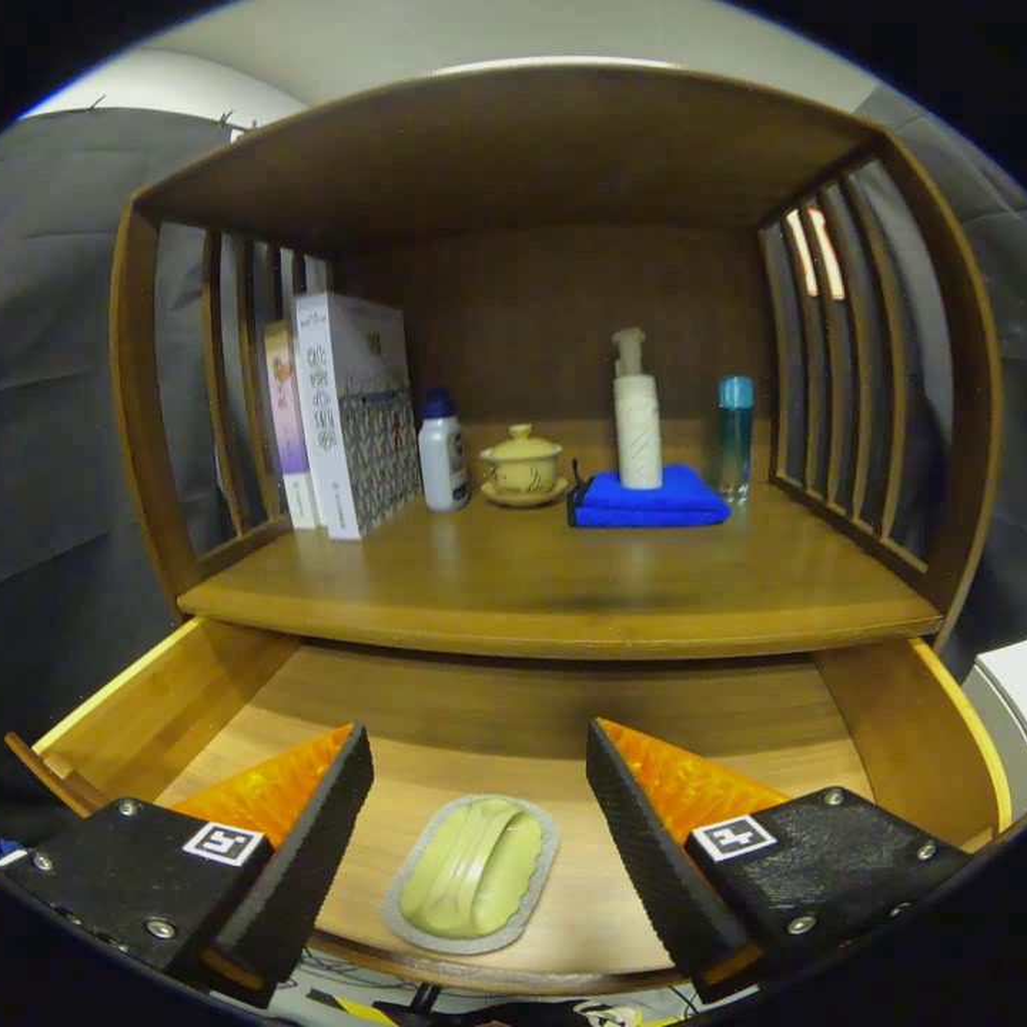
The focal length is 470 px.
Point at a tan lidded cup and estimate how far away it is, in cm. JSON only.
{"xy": [525, 464], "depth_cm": 42.6}
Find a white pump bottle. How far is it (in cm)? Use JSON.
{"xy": [636, 415], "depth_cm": 41.8}
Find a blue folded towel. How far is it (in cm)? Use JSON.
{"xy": [651, 498], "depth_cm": 38.1}
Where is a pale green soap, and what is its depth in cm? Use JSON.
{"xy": [478, 869], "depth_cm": 15.4}
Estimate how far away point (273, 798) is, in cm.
9.1
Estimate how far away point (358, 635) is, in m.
0.258
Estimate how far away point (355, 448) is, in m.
0.393
